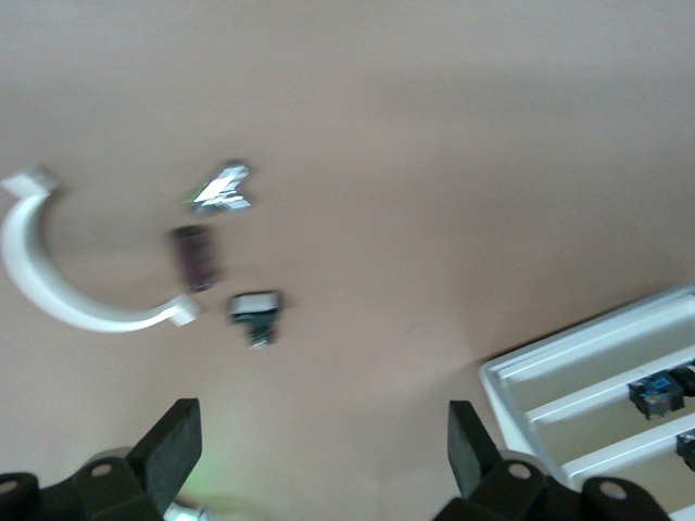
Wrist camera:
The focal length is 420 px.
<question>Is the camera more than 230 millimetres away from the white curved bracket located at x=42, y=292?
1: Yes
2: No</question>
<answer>1</answer>
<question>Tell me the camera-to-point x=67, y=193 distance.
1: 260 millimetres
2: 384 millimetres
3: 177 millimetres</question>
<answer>2</answer>
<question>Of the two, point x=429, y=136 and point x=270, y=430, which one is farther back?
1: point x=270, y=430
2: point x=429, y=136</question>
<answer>1</answer>
